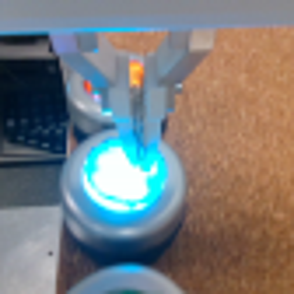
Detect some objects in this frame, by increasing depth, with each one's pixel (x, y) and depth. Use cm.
1. round silver push light: [117, 204], 18.1 cm
2. round silver push light: [85, 110], 22.9 cm
3. black keyboard: [33, 96], 203.7 cm

